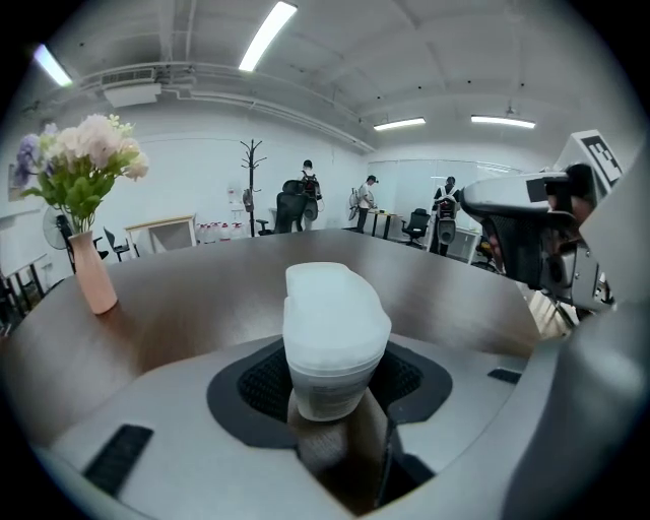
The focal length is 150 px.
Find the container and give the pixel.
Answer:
(332, 326)

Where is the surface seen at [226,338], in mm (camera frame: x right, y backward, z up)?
(-114, -147, -93)

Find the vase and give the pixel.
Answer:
(91,273)

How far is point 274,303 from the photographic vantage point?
21.6cm

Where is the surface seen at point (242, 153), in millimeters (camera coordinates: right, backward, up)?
(-1535, -2286, 1905)

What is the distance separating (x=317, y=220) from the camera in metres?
3.887

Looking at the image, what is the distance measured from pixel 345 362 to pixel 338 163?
451.1cm

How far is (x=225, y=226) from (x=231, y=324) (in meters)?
2.742

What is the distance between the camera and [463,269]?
369mm

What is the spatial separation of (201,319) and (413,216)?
157.36 inches

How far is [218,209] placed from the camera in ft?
7.722

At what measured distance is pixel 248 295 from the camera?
0.227 m

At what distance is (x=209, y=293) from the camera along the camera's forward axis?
0.712ft

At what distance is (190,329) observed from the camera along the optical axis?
0.478 ft

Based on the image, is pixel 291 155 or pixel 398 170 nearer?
pixel 291 155

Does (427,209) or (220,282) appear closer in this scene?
(220,282)

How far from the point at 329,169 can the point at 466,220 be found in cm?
354.8

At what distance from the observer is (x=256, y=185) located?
2.660 meters

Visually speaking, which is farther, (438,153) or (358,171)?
(358,171)
